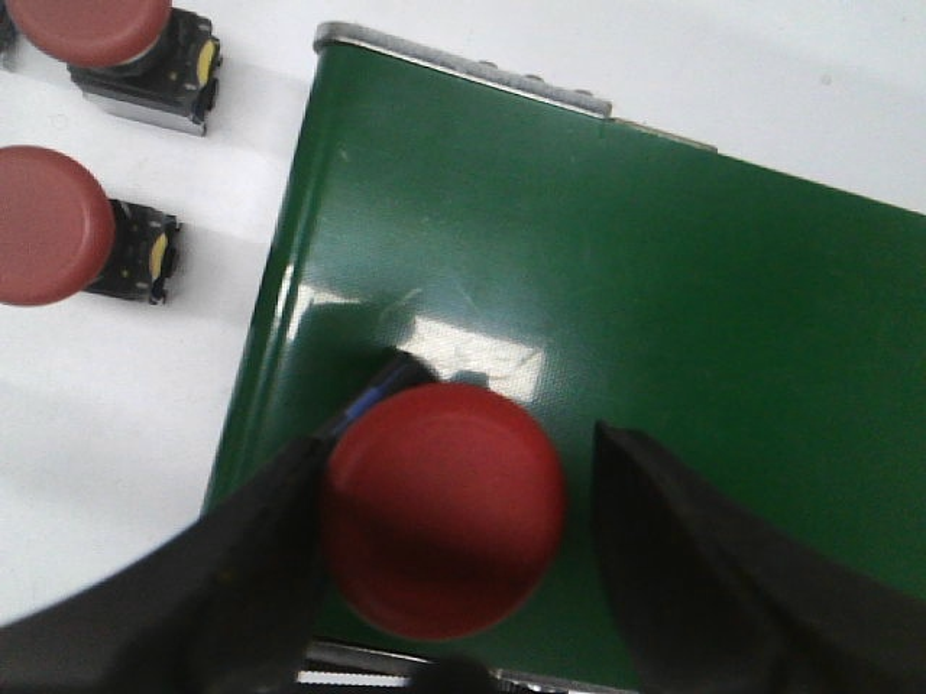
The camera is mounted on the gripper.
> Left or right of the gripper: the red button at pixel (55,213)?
left
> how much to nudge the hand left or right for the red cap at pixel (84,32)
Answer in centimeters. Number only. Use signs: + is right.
-9.0
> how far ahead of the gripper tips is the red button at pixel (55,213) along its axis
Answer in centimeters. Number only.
7.3
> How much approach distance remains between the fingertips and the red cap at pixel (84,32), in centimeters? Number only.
9.0
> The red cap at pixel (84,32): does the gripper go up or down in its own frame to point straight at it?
up
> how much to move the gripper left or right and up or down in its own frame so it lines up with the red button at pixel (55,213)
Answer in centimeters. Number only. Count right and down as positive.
(-9.6, -3.5)
